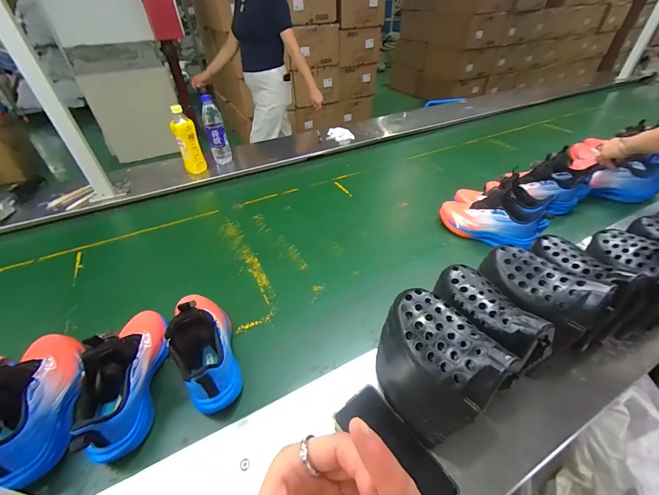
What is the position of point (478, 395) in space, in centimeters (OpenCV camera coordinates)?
(14.6, 14.6, 28.8)

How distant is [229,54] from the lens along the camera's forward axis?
197.8 centimetres

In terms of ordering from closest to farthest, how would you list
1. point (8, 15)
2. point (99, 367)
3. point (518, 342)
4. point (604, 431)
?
point (518, 342), point (99, 367), point (604, 431), point (8, 15)

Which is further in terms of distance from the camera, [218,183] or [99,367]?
[218,183]

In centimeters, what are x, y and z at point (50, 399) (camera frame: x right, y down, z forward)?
(-40.6, 22.0, 42.5)

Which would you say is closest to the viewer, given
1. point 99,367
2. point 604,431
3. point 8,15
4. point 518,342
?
point 518,342

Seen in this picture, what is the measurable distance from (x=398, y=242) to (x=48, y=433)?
72.8 centimetres

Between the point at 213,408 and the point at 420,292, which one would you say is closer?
the point at 420,292

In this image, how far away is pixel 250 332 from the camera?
1.852 feet

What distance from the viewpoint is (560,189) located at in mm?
803

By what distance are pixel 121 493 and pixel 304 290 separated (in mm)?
406

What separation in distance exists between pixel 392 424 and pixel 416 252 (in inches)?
16.56

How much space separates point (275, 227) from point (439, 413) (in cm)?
66.4

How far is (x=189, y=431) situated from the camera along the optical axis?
45.6 centimetres

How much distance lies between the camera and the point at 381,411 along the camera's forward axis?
40.3 centimetres

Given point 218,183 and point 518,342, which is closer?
point 518,342

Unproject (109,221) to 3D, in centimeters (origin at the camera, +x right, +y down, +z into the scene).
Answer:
(-65.6, -7.6, 87.3)

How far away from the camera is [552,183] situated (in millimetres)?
810

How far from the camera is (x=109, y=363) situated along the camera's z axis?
421 mm

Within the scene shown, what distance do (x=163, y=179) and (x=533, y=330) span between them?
43.66 inches

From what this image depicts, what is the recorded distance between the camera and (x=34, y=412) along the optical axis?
0.39m

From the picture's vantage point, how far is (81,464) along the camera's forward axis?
1.344ft

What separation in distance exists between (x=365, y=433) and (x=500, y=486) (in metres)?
0.37
